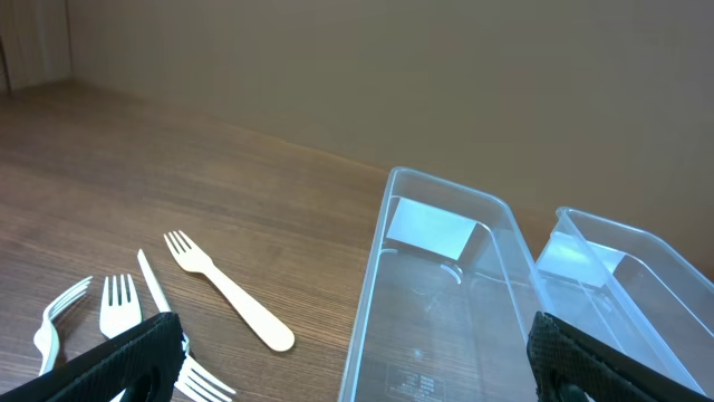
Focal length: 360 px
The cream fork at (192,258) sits 28.1 centimetres from the gripper's fingertips.
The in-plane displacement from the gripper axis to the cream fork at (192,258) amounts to 15.2 centimetres left and 12.0 centimetres down.
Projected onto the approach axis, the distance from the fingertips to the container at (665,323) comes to 21.5 centimetres.
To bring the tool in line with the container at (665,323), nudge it right.
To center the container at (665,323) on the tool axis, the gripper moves 32.7 centimetres right and 21.1 centimetres down.
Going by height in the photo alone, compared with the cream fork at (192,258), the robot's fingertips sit lower.
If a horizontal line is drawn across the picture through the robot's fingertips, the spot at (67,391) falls below it.
